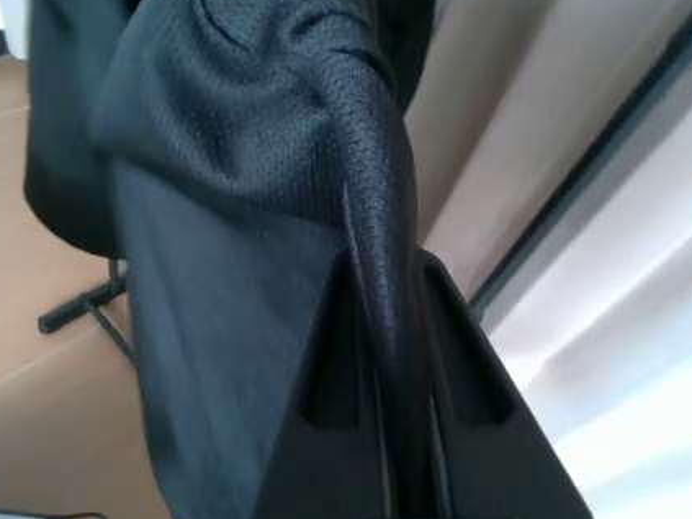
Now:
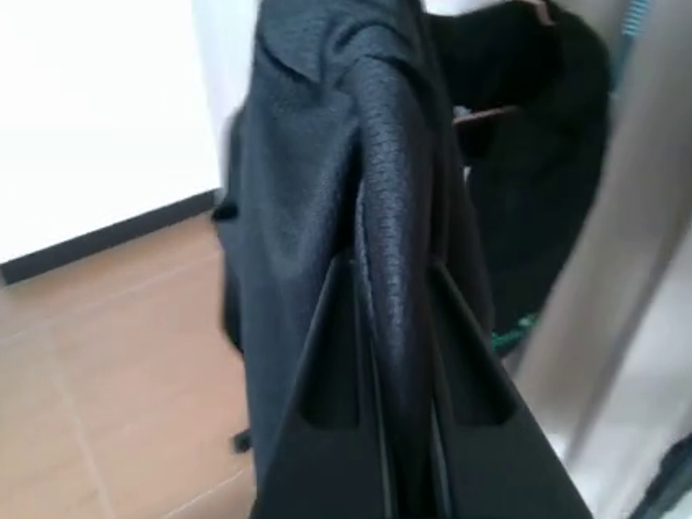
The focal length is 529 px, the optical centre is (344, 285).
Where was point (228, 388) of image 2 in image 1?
[29, 267]
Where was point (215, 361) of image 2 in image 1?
[11, 237]
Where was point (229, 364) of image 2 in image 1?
[29, 241]
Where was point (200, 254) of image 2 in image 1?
out of view
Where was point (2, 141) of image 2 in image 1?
out of view
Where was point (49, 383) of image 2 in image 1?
out of view
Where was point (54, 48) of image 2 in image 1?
out of view
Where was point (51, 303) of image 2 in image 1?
out of view
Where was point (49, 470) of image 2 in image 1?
out of view
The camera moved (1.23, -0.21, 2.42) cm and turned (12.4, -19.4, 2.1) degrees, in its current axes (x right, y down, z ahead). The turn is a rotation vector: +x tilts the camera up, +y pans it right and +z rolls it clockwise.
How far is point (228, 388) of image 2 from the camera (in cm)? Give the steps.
In image 1: (29, 267)
Lens distortion: small
With the camera's turn undone = (29, 267) rotated by (-12.4, 19.4, -2.1) degrees = (236, 386)
Shift in x = 236 - 228 = 8 px, too small to triangulate
Depth by eye ≈ 138.6 cm
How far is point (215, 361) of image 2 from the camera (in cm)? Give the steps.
In image 1: (11, 237)
Lens distortion: small
With the camera's turn undone = (11, 237) rotated by (-12.4, 19.4, -2.1) degrees = (224, 359)
Shift in x = 224 - 215 = 9 px, too small to triangulate
Depth by eye ≈ 145.4 cm
